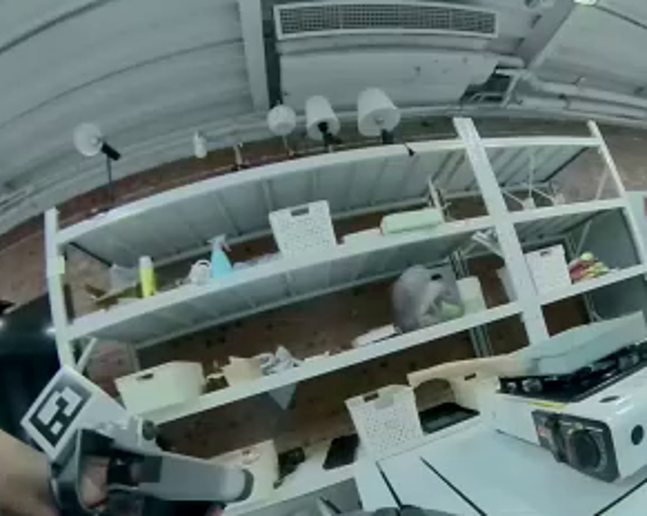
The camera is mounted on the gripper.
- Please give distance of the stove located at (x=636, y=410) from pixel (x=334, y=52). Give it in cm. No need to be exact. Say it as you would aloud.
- two hundred twelve centimetres
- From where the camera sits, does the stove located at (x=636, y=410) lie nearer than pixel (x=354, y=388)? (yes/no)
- yes
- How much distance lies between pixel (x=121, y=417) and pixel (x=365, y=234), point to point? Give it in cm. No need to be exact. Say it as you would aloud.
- one hundred twenty-four centimetres
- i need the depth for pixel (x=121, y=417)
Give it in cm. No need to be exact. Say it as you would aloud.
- twenty-five centimetres
